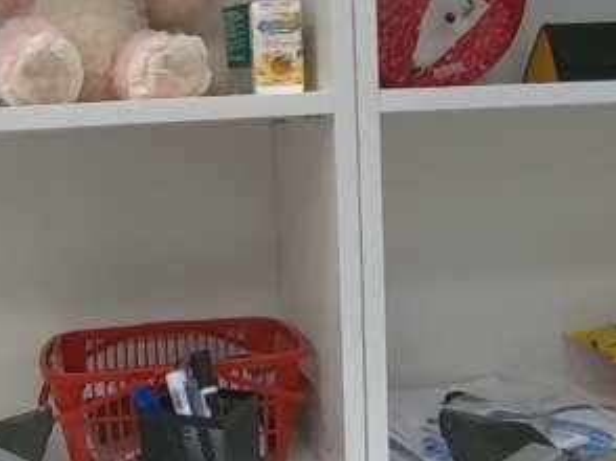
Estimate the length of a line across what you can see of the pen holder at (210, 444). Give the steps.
Actual span ≈ 9.1 cm
Edges: (144, 447), (259, 443)
Span in pixels = √((259 - 144)² + (447 - 443)²) = 115 px
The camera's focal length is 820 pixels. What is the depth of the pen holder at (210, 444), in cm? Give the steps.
Depth = focal length · actual span / span in pixels = 820 · 9.1 / 115 = 64.9 cm
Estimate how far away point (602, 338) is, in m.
0.886
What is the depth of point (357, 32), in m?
0.653
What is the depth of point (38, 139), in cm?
74.4
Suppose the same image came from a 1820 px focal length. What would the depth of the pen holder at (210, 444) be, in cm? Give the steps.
Depth = focal length · actual span / span in pixels = 1820 · 9.1 / 115 = 144.0 cm
